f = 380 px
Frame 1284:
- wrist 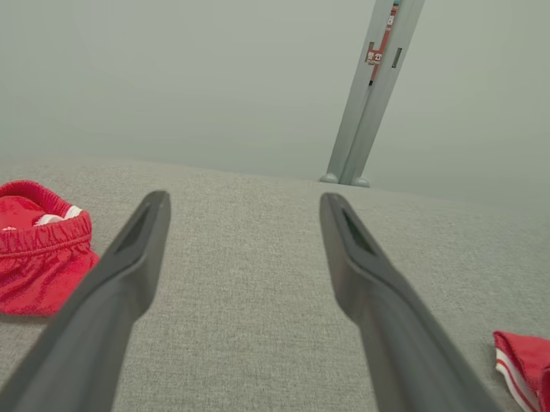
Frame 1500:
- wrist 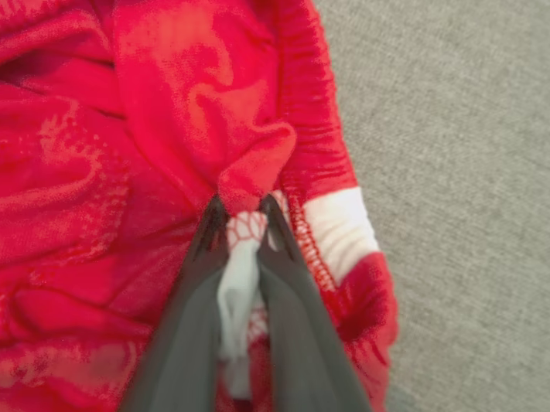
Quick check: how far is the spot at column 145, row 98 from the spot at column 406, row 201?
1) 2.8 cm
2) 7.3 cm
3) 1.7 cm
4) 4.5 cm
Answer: 2
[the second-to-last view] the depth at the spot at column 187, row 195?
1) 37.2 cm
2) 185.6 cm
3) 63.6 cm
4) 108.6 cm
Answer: 1
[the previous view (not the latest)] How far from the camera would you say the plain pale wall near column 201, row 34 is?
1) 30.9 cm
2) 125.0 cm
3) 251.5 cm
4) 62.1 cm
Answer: 4
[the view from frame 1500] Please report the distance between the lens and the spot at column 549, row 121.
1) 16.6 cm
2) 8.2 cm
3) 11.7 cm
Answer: 3
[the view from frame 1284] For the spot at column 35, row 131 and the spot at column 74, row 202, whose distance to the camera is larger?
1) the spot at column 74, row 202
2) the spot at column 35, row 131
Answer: 2
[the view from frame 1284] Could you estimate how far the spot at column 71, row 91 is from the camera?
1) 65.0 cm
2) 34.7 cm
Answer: 1
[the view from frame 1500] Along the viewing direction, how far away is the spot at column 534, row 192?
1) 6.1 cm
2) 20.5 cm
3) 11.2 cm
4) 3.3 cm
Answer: 3
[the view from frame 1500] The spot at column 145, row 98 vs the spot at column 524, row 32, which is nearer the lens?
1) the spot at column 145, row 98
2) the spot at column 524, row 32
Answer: 1
